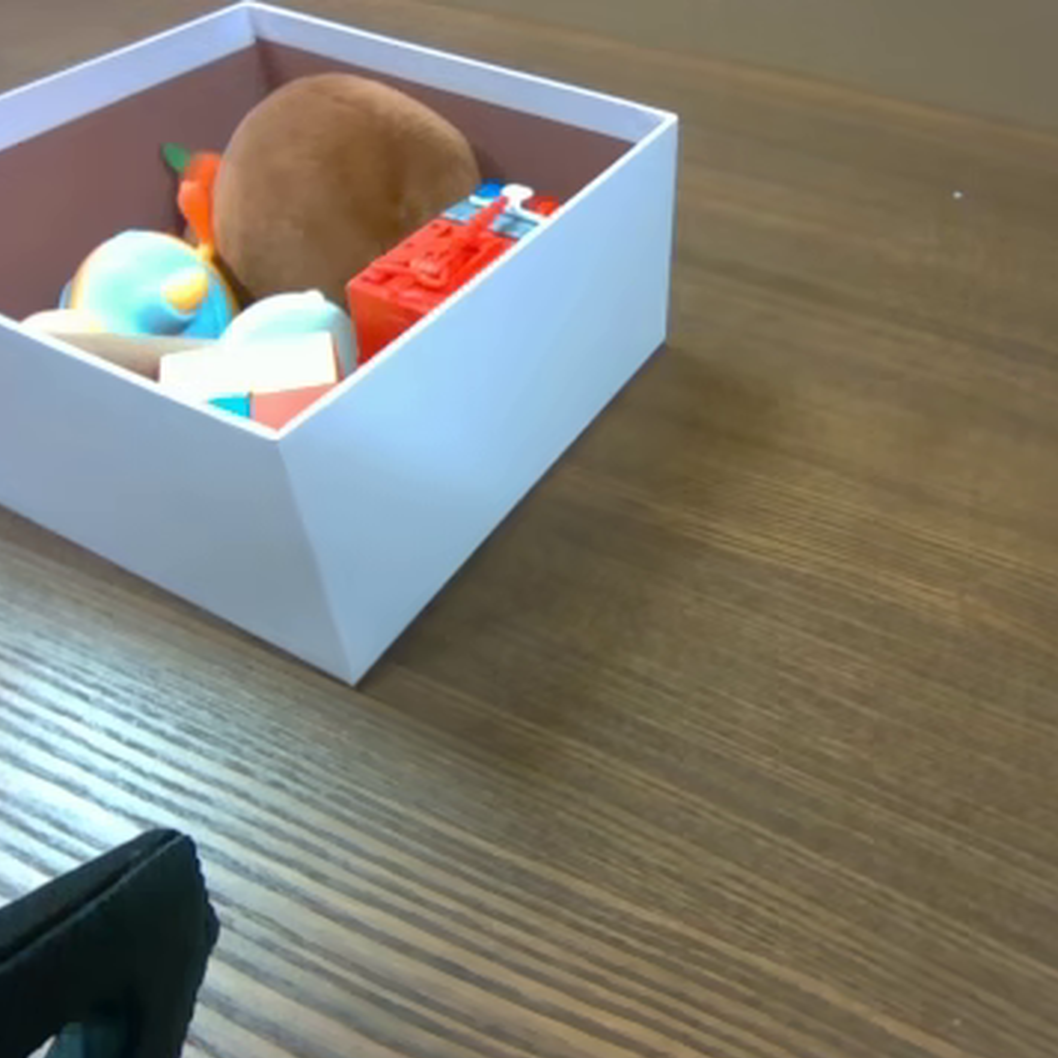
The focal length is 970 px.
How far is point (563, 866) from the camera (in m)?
0.23
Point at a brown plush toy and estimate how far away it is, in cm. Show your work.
Pixel: (349, 164)
Opposite edges: (228, 267), (416, 102)
Apparent span = sqrt((416 - 228)^2 + (267 - 102)^2) = 250 px
Real span ≈ 8.6 cm
Depth = focal length * real span / apparent span = 970 * 8.6 / 250 = 33.4 cm
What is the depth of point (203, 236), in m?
0.34
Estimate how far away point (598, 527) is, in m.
0.32
